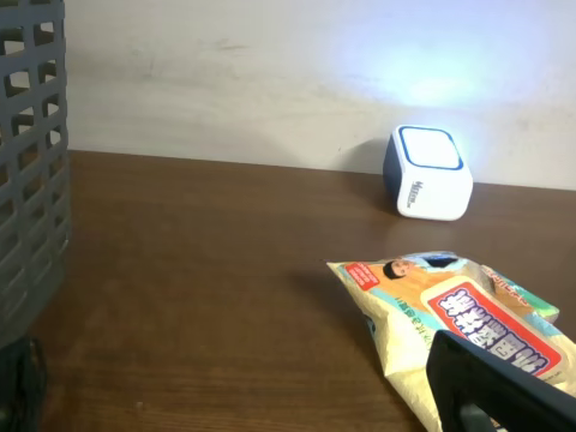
gripper pushed 90 mm where it points... still short of the cream snack bag at (424, 293)? -> Yes.
Give me the side offset to the cream snack bag at (424, 293), measured from the fingertips. Give it in mm. -> 148 mm right.
